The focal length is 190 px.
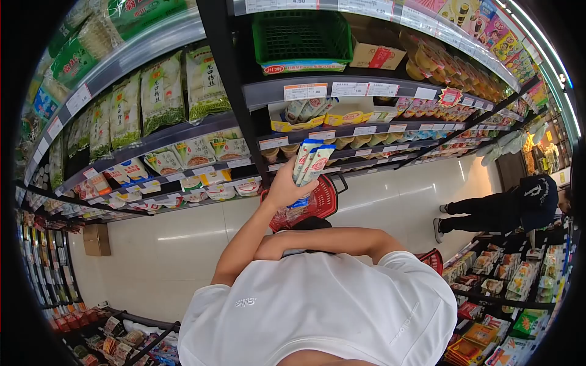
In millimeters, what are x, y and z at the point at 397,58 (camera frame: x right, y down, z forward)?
(249, -319, 349)

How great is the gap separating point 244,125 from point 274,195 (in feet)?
0.623

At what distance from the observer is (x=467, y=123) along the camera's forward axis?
0.721 metres

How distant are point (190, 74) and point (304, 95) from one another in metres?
0.298

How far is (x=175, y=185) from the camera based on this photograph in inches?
32.93

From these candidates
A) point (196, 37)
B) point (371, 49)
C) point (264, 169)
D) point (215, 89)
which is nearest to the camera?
point (196, 37)

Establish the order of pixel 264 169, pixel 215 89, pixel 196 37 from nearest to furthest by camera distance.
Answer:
pixel 196 37
pixel 215 89
pixel 264 169

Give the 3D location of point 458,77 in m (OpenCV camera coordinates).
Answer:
(0.504, -0.336, 0.355)

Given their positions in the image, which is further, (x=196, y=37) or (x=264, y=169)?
(x=264, y=169)

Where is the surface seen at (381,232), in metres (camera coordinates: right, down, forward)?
(0.192, 0.116, 0.402)

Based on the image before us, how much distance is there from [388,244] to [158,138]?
635 millimetres

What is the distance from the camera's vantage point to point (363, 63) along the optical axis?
1.218 feet

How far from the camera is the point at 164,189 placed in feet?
2.854

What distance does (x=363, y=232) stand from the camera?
405 mm

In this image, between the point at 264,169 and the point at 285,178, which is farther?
the point at 264,169

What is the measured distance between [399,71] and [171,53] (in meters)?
0.630

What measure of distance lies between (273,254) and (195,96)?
0.429m

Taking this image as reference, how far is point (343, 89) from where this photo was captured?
0.380 meters

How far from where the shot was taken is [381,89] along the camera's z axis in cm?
39.1

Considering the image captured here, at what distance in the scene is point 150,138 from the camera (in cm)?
37.4

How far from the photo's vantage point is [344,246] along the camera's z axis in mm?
412

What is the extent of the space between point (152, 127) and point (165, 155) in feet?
0.718
